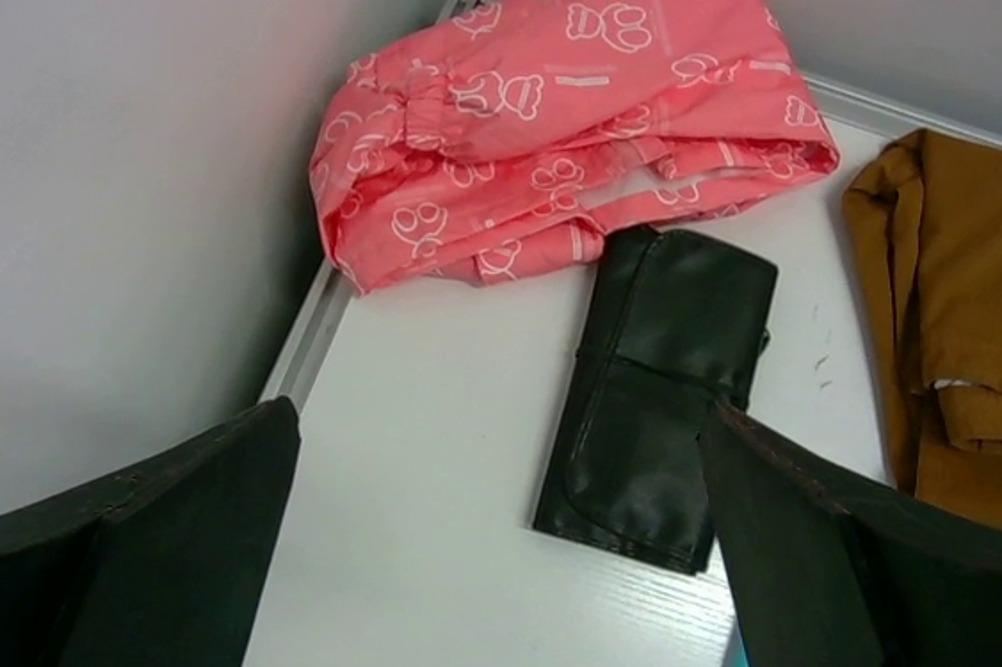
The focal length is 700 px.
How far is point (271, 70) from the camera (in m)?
0.490
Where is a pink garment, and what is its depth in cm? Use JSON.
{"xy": [543, 121], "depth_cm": 49.8}
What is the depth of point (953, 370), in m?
0.489
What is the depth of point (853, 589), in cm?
8.1
